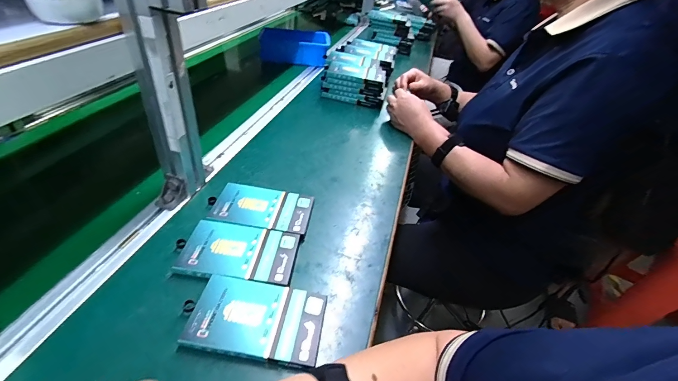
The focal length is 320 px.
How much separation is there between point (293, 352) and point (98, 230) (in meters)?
0.32

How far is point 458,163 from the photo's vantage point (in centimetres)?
63.1

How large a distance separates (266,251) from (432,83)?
0.64 m

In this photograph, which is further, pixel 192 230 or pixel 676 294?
pixel 676 294

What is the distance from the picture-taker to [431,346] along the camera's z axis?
0.30 meters

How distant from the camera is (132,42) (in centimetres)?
34.6

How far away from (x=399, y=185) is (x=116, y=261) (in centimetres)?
42.6

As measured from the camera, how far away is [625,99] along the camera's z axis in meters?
0.57

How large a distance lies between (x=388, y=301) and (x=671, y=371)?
1069 millimetres

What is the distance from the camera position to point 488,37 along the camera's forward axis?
125.5cm

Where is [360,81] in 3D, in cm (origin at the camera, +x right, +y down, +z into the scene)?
(4.9, -25.6, 75.4)

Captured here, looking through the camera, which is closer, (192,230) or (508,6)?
(192,230)

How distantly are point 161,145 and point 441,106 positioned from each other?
69.5 centimetres

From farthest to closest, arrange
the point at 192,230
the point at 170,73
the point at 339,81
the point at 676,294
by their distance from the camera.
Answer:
the point at 676,294 → the point at 339,81 → the point at 192,230 → the point at 170,73

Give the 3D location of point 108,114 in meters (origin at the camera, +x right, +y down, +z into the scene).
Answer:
(-0.522, -0.173, 0.727)

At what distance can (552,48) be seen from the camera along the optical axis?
1.966 feet

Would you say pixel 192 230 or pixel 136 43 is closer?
pixel 136 43

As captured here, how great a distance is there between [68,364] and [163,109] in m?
0.28

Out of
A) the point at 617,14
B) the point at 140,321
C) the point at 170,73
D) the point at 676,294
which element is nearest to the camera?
the point at 140,321

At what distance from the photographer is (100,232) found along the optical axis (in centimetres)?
43.1

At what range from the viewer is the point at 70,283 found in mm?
362

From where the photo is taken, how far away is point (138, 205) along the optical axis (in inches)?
18.39

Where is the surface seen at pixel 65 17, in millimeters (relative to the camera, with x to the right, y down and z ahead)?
(-256, -161, 300)
